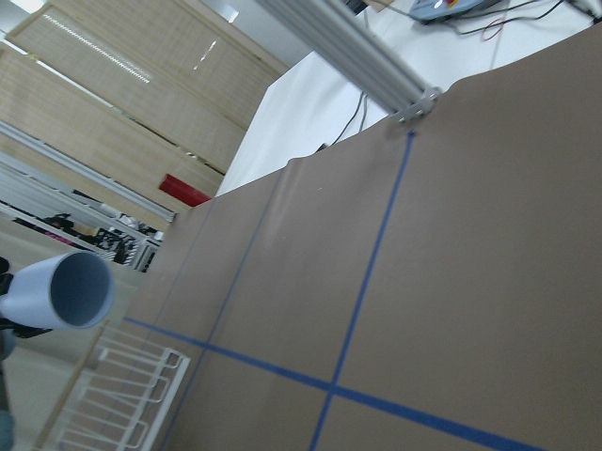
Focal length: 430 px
Input: the depth at the point at (330, 21)?
Output: 508 millimeters
Input: Assess if the point at (157, 318) is at a larger distance from the camera than the point at (314, 19). True or false?
Output: True
Input: the camera and the point at (588, 44) less than 300 millimeters apart? True or false?
Output: False
Input: Which is nearest the camera out of the point at (554, 197) and the point at (327, 260)?
Output: The point at (554, 197)
